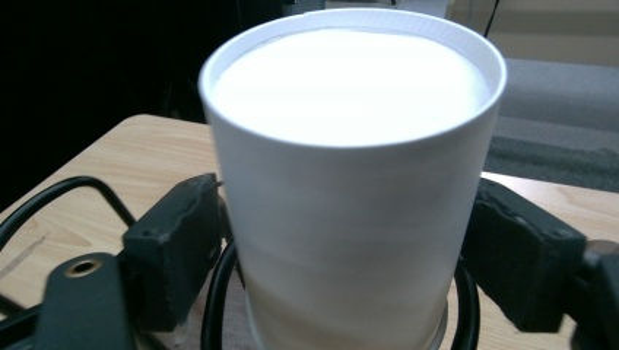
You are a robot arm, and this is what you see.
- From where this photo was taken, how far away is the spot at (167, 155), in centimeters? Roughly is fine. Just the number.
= 38
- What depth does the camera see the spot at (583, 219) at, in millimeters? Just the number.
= 271
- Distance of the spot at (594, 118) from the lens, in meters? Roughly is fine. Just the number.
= 1.42
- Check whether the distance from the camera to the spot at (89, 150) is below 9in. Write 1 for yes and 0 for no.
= 0
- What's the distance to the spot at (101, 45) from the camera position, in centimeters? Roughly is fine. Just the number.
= 101
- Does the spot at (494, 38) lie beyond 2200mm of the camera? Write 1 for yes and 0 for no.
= 0
